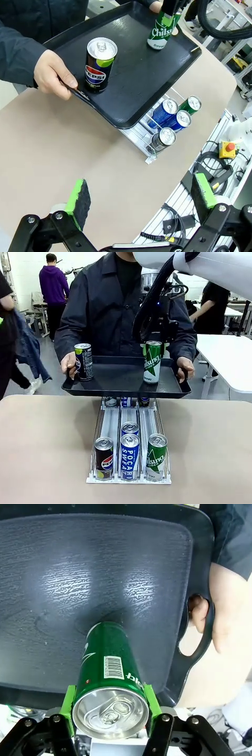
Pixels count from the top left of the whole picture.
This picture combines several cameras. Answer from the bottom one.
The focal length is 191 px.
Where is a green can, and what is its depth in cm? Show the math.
Location: (106, 662)
Edge pixels: (79, 680), (139, 680)
Size in the image = 139 − 79 = 60 px
True size ≈ 3.9 cm
Depth = focal length × true size / size in the image = 191 × 3.9 / 60 = 12.4 cm
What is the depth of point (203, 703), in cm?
60.8
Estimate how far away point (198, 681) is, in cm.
56.0
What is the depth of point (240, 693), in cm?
166.9
